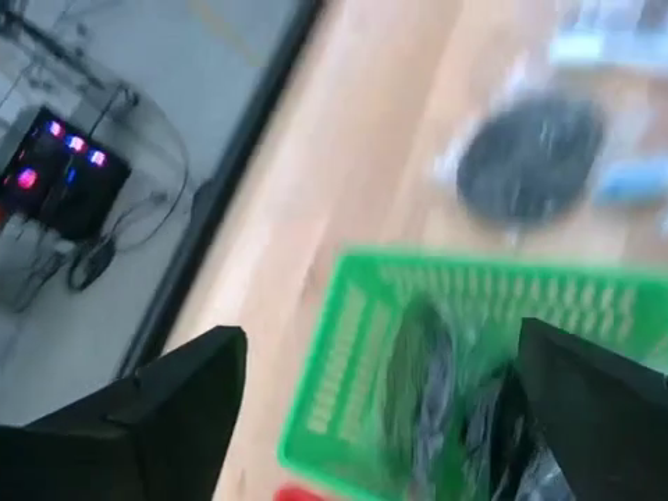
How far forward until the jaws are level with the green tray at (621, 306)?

6.8 cm

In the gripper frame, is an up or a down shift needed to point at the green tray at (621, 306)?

Down

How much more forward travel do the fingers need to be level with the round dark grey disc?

16.9 cm

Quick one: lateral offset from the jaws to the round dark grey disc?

Right: 9.9 cm

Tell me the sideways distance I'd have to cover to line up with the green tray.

Right: 10.5 cm

